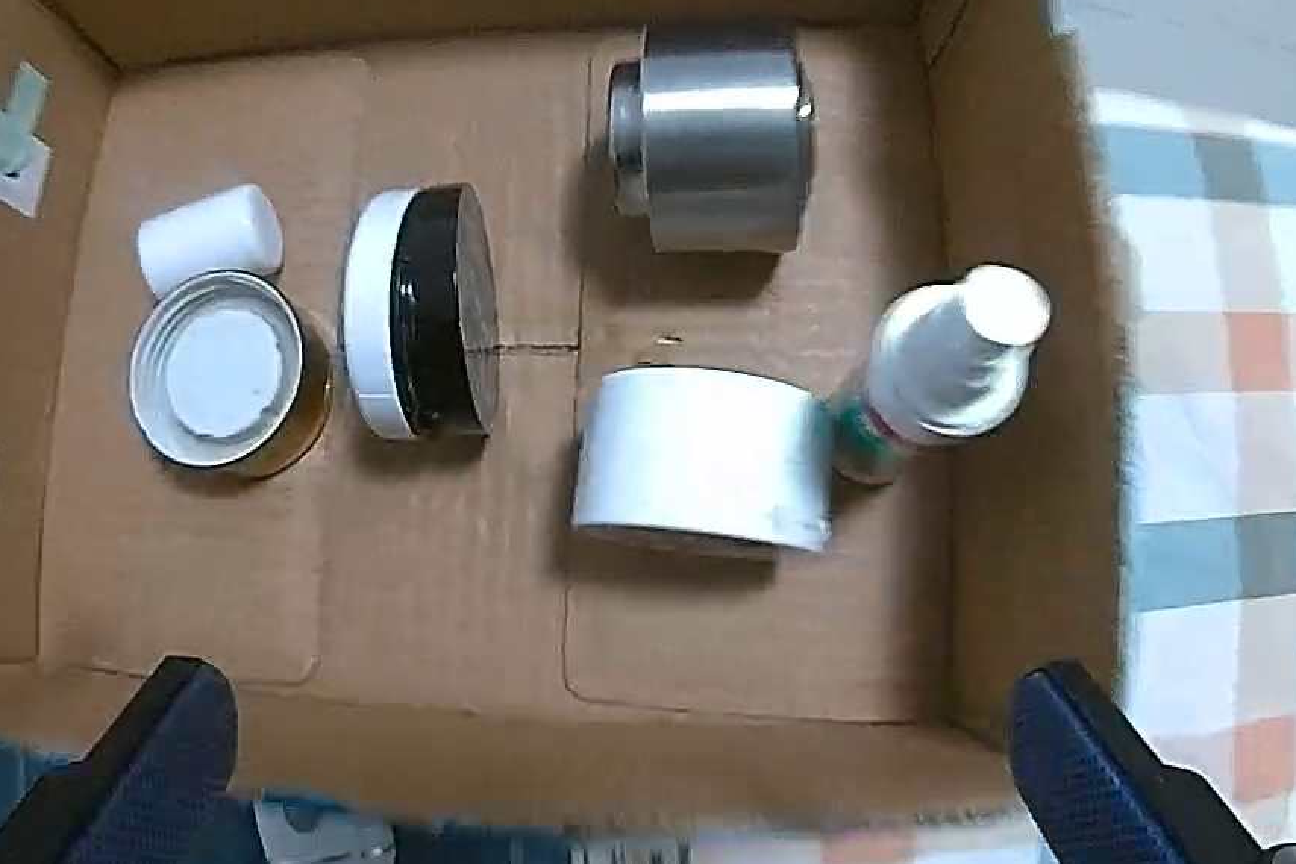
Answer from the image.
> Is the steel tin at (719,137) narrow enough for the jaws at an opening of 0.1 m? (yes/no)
yes
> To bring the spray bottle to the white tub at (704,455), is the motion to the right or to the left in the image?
left
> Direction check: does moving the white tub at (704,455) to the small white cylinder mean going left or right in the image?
left
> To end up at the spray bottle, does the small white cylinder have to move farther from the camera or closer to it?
closer
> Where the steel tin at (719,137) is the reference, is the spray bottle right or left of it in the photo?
right
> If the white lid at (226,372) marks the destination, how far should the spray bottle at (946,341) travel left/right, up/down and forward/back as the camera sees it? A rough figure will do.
0.19 m left, 0.00 m down, 0.11 m forward
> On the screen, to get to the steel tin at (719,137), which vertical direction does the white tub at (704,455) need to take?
up
